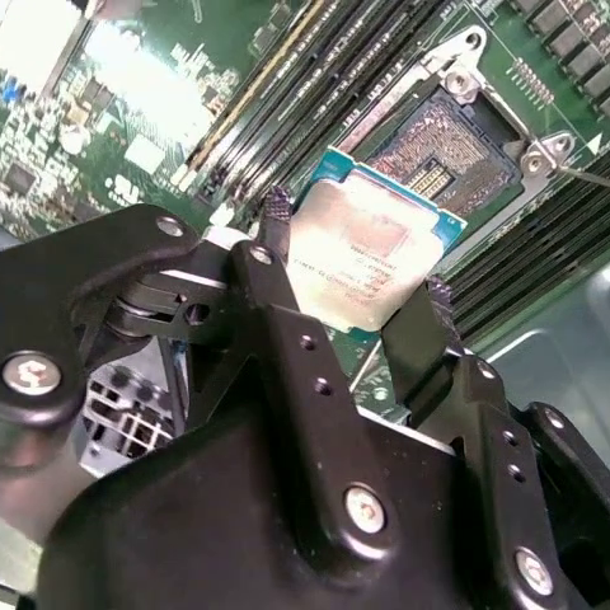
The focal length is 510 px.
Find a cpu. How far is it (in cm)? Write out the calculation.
Location: (369, 254)
Edges: (293, 213), (418, 285)
Size in pixels = √((418 - 293)² + (285 - 213)²) = 144 px
Physical size ≈ 4.3 cm
Depth = focal length × physical size / size in pixels = 510 × 4.3 / 144 = 15.2 cm
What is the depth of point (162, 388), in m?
0.31
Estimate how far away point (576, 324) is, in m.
0.23
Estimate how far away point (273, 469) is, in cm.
6.9
